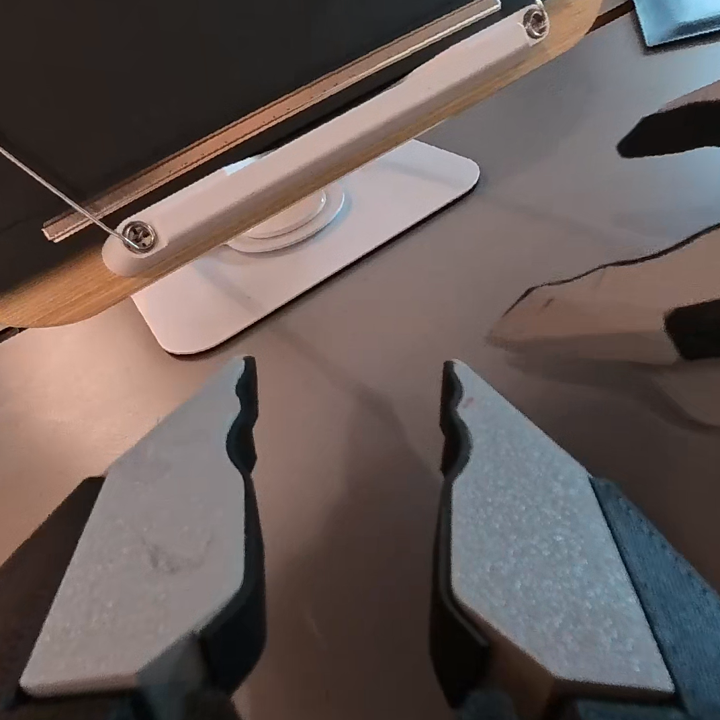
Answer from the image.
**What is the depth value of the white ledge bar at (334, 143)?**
~22.0 cm

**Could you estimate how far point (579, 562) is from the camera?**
~7.5 cm

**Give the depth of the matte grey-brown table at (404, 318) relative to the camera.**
~27.6 cm

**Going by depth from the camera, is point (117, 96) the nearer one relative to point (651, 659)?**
nope

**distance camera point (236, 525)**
~8.0 cm

